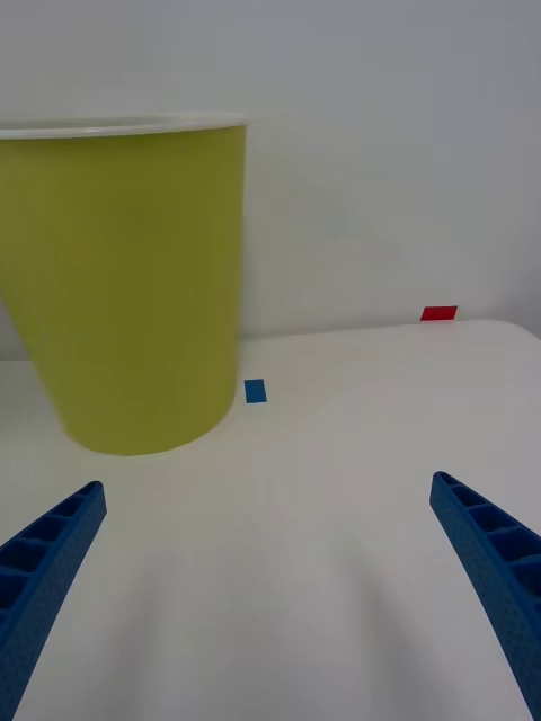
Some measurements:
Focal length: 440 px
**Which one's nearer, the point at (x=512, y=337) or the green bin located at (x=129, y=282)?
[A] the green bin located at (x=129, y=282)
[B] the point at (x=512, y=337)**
A

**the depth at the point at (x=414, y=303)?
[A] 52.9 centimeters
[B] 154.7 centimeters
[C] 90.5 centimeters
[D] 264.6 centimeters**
A

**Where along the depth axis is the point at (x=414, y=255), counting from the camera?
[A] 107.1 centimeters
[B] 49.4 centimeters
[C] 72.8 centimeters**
B

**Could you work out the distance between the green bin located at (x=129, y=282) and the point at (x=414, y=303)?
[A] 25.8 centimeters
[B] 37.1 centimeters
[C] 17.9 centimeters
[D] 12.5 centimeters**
B

